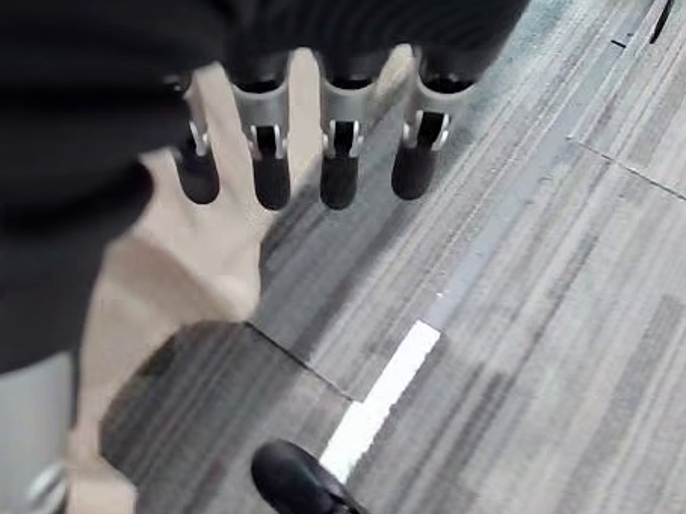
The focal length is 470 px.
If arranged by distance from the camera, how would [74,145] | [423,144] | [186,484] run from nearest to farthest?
[74,145]
[423,144]
[186,484]

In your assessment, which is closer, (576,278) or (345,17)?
(345,17)

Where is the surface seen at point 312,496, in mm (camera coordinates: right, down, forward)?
(-35, 273, 514)

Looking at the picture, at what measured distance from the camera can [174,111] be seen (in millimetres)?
63

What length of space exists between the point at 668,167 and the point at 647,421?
0.358 metres

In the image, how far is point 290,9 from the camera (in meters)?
0.070

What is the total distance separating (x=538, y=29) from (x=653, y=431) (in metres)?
0.612

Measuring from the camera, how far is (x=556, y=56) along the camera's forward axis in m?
0.766

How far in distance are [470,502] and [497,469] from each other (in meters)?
0.051

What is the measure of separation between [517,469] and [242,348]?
365mm

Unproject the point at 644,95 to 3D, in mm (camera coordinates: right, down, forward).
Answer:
(445, -235, 738)

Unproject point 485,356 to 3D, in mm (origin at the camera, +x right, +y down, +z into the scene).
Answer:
(180, 126, 593)

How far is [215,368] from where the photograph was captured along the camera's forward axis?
0.588 m

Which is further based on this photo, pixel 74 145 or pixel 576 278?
pixel 576 278

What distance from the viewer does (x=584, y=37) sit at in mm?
784

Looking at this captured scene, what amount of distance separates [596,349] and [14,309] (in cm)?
65.8

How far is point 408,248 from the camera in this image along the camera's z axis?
0.647m

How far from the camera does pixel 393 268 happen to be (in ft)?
2.090

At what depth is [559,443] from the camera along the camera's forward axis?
55.5 cm

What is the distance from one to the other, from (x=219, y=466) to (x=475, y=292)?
38.8 centimetres

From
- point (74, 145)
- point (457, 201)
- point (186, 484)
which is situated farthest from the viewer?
point (457, 201)

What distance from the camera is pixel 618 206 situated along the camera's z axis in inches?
26.30

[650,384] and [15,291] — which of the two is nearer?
[15,291]
